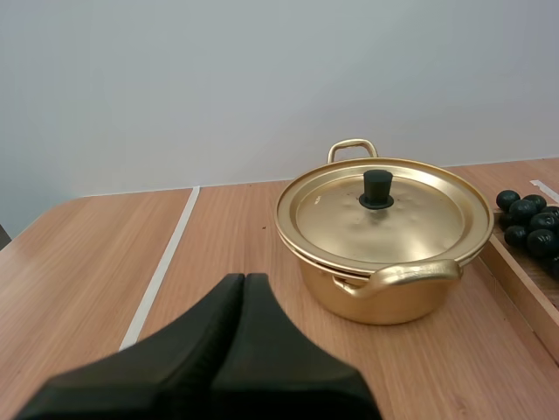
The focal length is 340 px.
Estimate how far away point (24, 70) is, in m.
0.415
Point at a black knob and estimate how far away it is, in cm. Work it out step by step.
Pixel: (377, 187)
Edge pixels: (376, 170), (376, 209)
Size in pixels = 209 − 170 = 39 px
Actual size ≈ 3.1 cm
Distance = focal length × actual size / size in pixels = 340 × 3.1 / 39 = 27.0 cm
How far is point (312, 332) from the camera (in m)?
0.267
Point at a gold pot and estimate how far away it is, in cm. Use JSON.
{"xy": [384, 254], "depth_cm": 23.5}
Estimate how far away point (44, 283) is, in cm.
34.8
